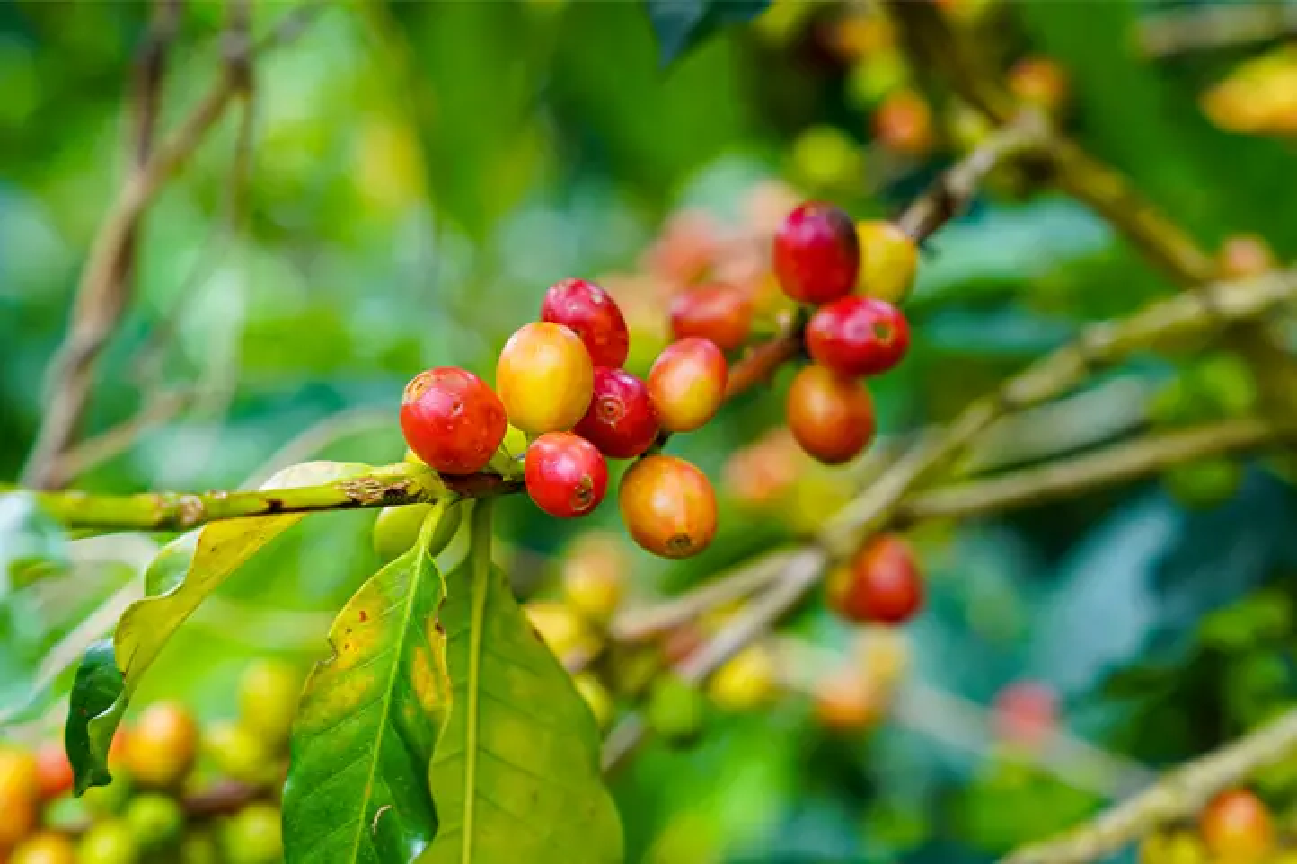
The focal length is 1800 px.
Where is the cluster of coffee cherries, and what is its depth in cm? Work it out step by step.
Location: (581, 419)
Edge pixels: (419, 376), (710, 484)
Span in the image = sqrt((710 - 419)**2 + (484 - 376)**2) = 310 px
Physical span ~ 4.1 cm
Depth = focal length * physical span / span in the image = 1800 * 4.1 / 310 = 23.8 cm
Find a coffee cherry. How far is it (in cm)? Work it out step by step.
Location: (545, 378)
Edge pixels: (543, 322), (547, 432)
Span in the image = sqrt((547 - 543)**2 + (432 - 322)**2) = 110 px
Physical span ~ 1.4 cm
Depth = focal length * physical span / span in the image = 1800 * 1.4 / 110 = 22.9 cm
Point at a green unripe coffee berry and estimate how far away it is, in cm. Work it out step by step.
Location: (270, 699)
Edge pixels: (268, 744), (272, 660)
Span in the image = sqrt((272 - 268)**2 + (744 - 660)**2) = 84 px
Physical span ~ 1.5 cm
Depth = focal length * physical span / span in the image = 1800 * 1.5 / 84 = 32.1 cm
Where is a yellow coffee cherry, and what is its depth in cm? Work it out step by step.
Location: (886, 261)
Edge pixels: (877, 220), (893, 302)
Span in the image = sqrt((893 - 877)**2 + (302 - 220)**2) = 84 px
Physical span ~ 1.2 cm
Depth = focal length * physical span / span in the image = 1800 * 1.2 / 84 = 25.7 cm
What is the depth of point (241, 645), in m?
0.422
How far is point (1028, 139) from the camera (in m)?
0.325
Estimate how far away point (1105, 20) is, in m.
0.432
